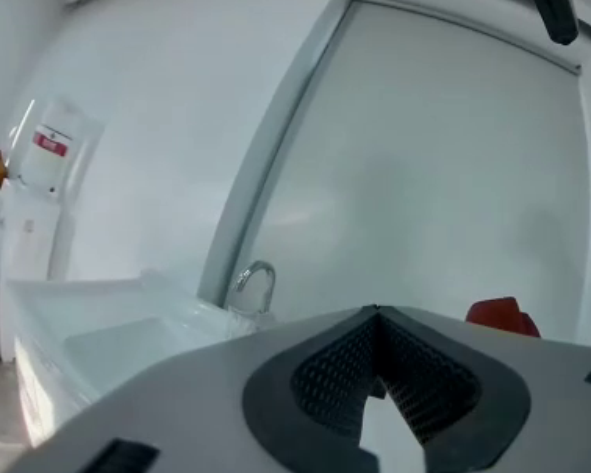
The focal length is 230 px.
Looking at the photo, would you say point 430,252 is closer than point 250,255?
Yes

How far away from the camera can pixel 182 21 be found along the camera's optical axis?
1.124m

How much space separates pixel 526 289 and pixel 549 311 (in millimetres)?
180

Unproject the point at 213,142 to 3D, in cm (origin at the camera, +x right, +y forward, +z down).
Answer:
(-33.2, 89.8, -34.9)

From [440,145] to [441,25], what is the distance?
2.949ft

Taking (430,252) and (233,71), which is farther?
(233,71)

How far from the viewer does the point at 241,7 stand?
39.76 inches

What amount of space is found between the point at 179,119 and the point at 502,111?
1543 millimetres

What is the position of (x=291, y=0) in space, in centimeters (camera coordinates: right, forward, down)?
(-12.3, 92.7, -123.6)

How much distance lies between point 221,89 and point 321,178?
589 mm

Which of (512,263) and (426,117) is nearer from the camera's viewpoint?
(512,263)

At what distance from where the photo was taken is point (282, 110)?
940 millimetres

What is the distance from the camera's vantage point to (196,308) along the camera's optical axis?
0.809m

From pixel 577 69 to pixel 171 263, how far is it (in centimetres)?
255.2

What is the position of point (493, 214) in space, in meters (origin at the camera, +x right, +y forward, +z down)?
(0.800, 0.743, -0.065)

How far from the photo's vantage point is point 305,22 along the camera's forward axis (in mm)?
876

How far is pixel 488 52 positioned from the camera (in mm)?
785

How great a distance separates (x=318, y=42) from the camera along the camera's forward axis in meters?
0.958

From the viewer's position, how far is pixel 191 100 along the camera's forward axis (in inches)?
38.06

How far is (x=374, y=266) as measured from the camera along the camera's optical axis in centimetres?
85.4

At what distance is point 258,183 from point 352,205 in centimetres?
39.8
